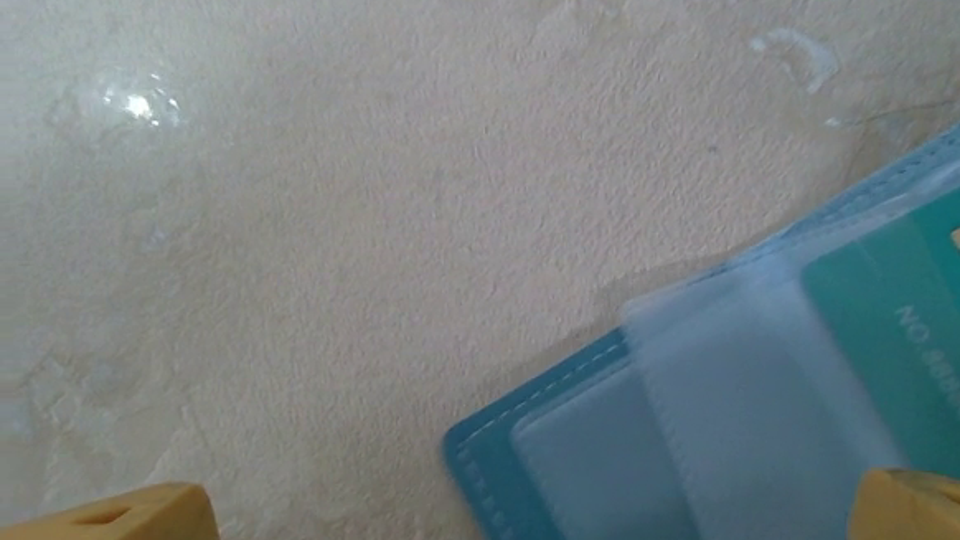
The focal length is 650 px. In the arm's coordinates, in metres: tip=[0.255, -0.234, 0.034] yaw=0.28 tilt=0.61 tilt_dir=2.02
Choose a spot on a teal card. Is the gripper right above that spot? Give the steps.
Teal card: pixel (936, 304)
Spot straight below the gripper: (537, 482)
Offset right in the picture ≈ 0.065 m
Offset up in the picture ≈ 0.030 m
Picture right, in the arm's axes = (cos(yaw), sin(yaw)) = (cos(0.28), sin(0.28)) = (0.961, 0.276)
Picture up, in the arm's axes = (-sin(yaw), cos(yaw)) = (-0.276, 0.961)
Move = offset right · picture right + offset up · picture up = 0.065 · (0.961, 0.276) + 0.030 · (-0.276, 0.961) = (0.054, 0.047) m
New position = tip + move = (0.255, -0.234) + (0.054, 0.047) = (0.309, -0.187) m
Distance to move = √(0.054² + 0.047²) = 0.072 m
Lined up (within 0.02 m)? 0.072 ≥ 0.02, so no
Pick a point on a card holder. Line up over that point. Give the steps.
Card holder: pixel (569, 478)
Spot straight below the gripper: (537, 482)
Offset right in the picture ≈ 0.005 m
Offset up in the picture ≈ 0.001 m
Picture right, in the arm's axes = (cos(yaw), sin(yaw)) = (cos(0.28), sin(0.28)) = (0.961, 0.276)
Picture up, in the arm's axes = (-sin(yaw), cos(yaw)) = (-0.276, 0.961)
Move = offset right · picture right + offset up · picture up = 0.005 · (0.961, 0.276) + 0.001 · (-0.276, 0.961) = (0.005, 0.002) m
New position = tip + move = (0.255, -0.234) + (0.005, 0.002) = (0.260, -0.232) m
Distance to move = √(0.005² + 0.002²) = 0.005 m
Already lined up (within 0.02 m)? 0.005 < 0.02, so yes
